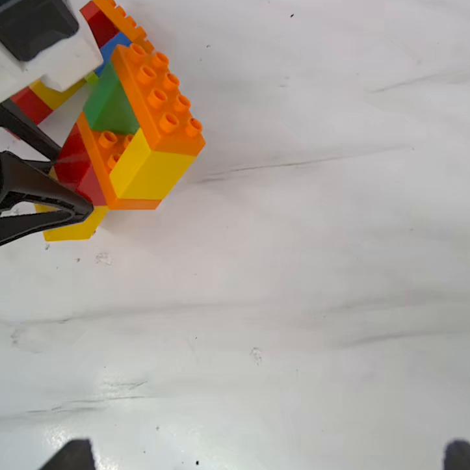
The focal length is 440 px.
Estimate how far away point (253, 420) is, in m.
0.285
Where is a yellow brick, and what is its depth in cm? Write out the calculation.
Pixel: (147, 172)
Endpoints: (123, 155), (173, 186)
Apparent size = sqrt((173 - 123)^2 + (186 - 155)^2) = 59 px
Actual size: about 3.1 cm
Depth = focal length * actual size / apparent size = 440 * 3.1 / 59 = 23.1 cm
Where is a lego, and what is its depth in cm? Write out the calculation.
Pixel: (169, 126)
Endpoints: (134, 113), (178, 91)
Apparent size = sqrt((178 - 134)^2 + (113 - 91)^2) = 49 px
Actual size: about 2.6 cm
Depth = focal length * actual size / apparent size = 440 * 2.6 / 49 = 23.3 cm
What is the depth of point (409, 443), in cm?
26.7
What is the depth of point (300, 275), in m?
0.309
